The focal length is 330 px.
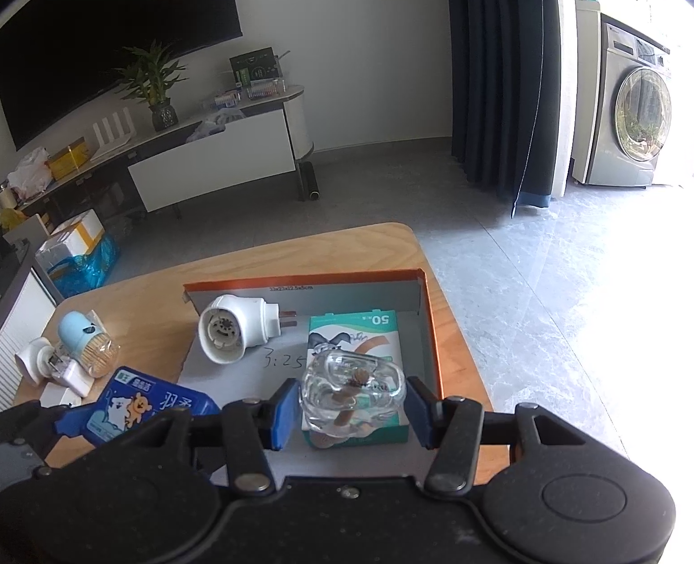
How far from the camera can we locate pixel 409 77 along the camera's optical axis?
4.323 feet

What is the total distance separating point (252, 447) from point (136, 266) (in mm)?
1389

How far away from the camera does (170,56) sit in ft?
3.344

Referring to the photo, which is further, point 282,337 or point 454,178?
point 454,178

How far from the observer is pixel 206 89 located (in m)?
1.214

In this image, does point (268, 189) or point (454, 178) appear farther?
point (268, 189)

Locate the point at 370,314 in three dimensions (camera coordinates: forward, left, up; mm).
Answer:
(259, -18, -25)

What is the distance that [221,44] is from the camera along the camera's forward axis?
42.92 inches

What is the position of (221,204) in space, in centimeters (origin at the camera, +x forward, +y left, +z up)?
(142.2, 56.8, 35.8)

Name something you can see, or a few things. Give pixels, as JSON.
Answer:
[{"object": "clear glass bottle", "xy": [353, 390]}]

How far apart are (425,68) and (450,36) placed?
0.220 metres

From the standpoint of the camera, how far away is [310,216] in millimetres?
1223

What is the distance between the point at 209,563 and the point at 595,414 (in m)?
0.771

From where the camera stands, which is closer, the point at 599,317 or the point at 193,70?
the point at 599,317

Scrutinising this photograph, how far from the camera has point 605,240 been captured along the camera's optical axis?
36.73 inches

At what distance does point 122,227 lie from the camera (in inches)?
52.86

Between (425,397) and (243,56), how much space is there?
4.833 ft

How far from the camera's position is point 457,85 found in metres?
1.187
